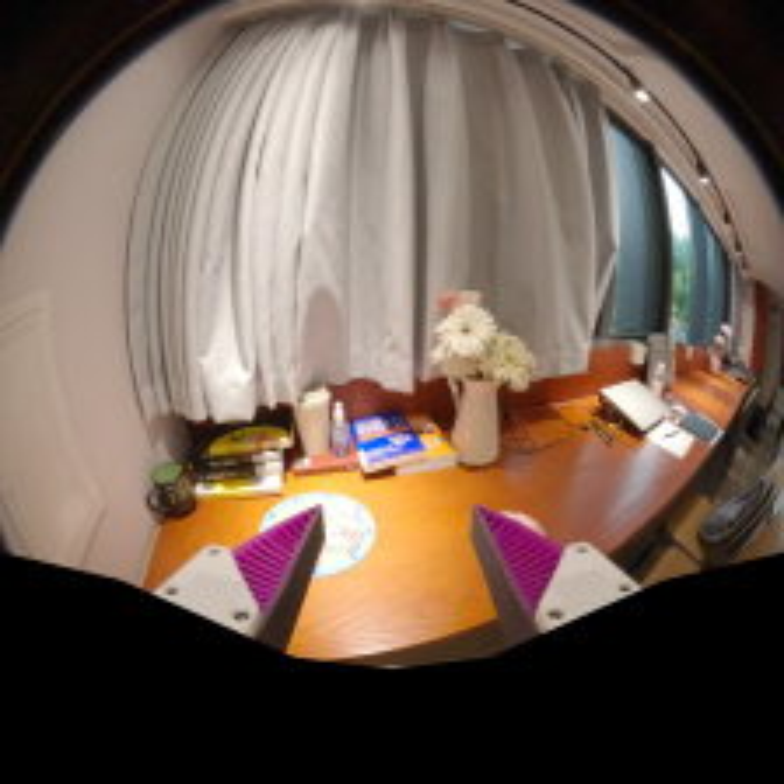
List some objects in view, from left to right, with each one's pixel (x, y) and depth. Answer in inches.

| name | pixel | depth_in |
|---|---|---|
| dark green mug | [173, 495] | 18.5 |
| yellow magazine | [253, 439] | 25.3 |
| yellow magazine | [271, 481] | 23.9 |
| white tumbler cup | [313, 404] | 25.4 |
| clear plastic bottle | [341, 432] | 26.6 |
| blue book | [390, 439] | 28.3 |
| yellow magazine | [435, 442] | 28.8 |
| white flower | [453, 365] | 24.0 |
| white flower | [467, 330] | 22.4 |
| white flower vase | [477, 428] | 26.8 |
| white flower | [505, 362] | 22.7 |
| silver laptop | [642, 407] | 31.9 |

